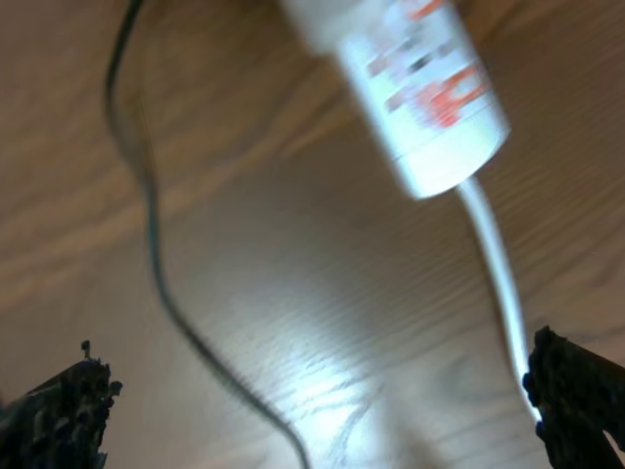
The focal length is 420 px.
**Question:** How far is the spot at pixel (505,97) from me, looking through this camera? [centimeters]
**Answer:** 26.9 cm

**Question:** How far away does the spot at pixel (133,315) sit from the point where this was shot? [centimeters]
**Answer:** 28.4 cm

**Question:** What's the distance from my viewpoint to the spot at pixel (524,73)? [centimeters]
**Answer:** 26.7 cm

